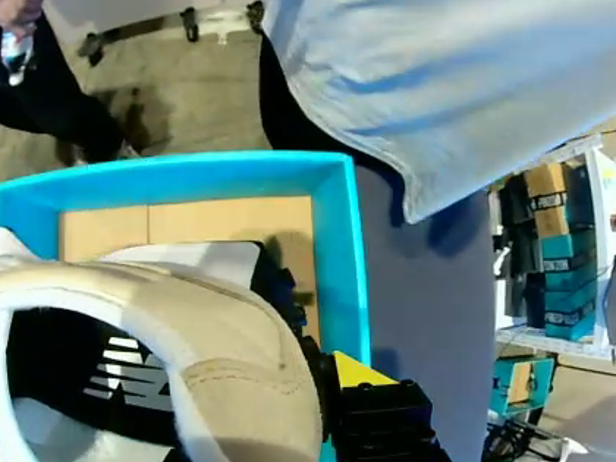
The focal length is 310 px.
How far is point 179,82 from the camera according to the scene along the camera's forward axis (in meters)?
1.183

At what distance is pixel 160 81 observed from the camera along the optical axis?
116.6cm

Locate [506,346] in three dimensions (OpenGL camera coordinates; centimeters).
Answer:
(109.8, -63.0, -135.7)

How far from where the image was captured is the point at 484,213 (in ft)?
1.567

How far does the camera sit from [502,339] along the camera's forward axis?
1167 mm

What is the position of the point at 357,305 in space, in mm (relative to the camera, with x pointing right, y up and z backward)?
(43, -65, -263)

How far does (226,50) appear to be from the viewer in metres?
1.245

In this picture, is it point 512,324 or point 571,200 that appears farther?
point 512,324

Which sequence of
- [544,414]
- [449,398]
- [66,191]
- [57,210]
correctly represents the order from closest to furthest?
[66,191] → [57,210] → [449,398] → [544,414]

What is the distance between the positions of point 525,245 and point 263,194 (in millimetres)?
1227

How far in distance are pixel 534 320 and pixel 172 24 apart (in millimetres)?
2226

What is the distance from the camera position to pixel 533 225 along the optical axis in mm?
1037

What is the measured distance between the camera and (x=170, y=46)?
3.907ft

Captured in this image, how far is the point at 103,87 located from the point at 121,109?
0.191 m

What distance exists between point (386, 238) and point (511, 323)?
1223 mm

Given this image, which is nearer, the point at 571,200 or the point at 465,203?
the point at 465,203

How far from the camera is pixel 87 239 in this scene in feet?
1.077
